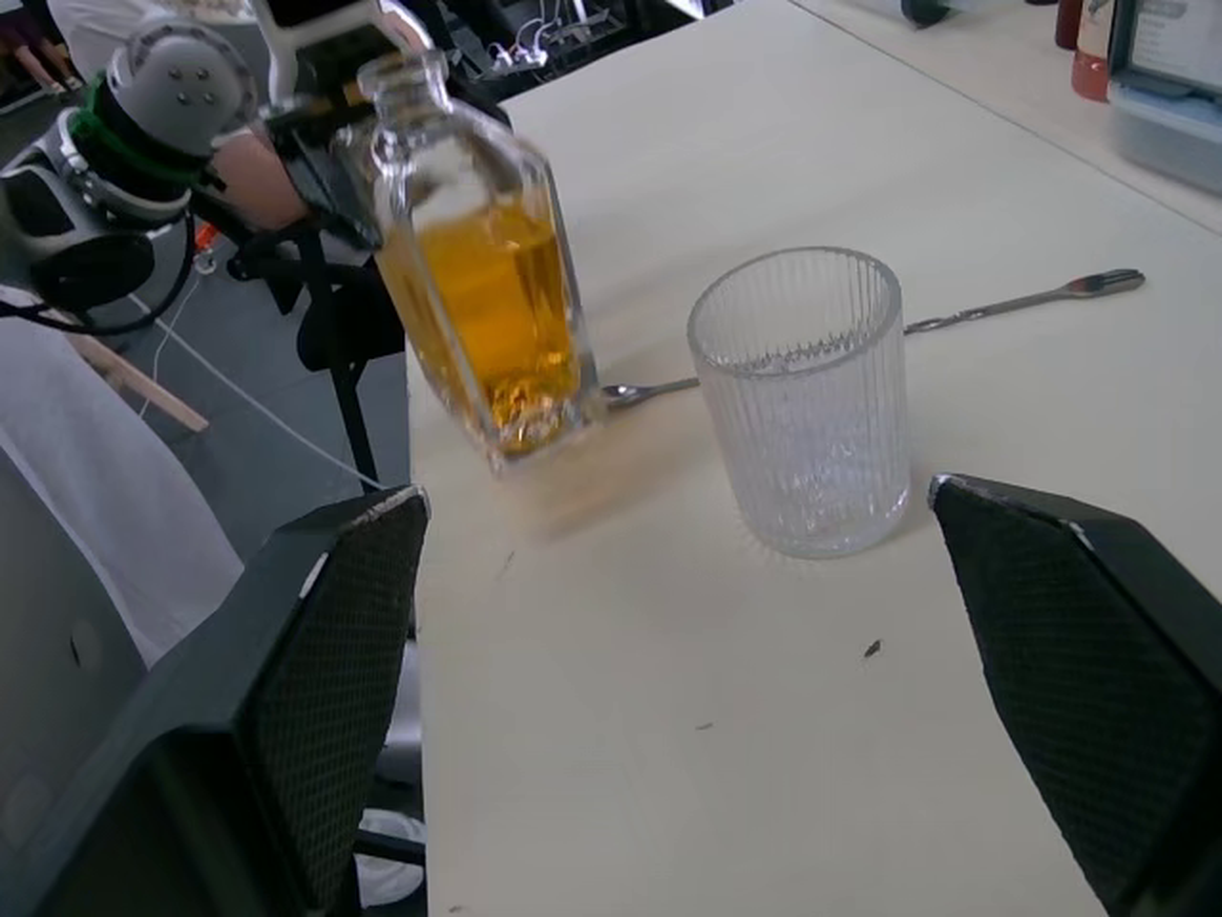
Q1. Is the bottle at [468, 199] skinnier than 120 mm?
A1. yes

Q2. left or right: which way does the bottle at [468, 199] go to reach the thin silver long spoon at [1114, 281]?
A2. right

